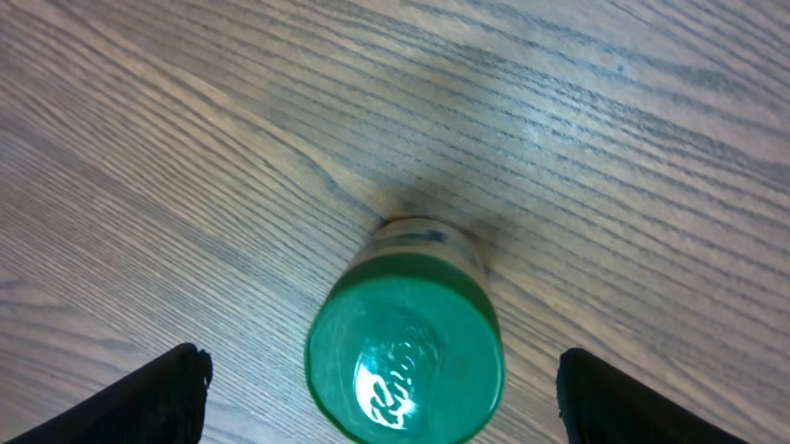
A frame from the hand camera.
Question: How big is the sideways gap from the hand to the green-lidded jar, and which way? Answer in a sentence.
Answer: The left-right offset of the green-lidded jar with respect to the end effector is 4 millimetres to the right.

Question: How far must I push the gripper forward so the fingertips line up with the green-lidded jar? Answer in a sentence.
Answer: Along where the gripper points, the separation between its tips and the green-lidded jar is 22 millimetres.

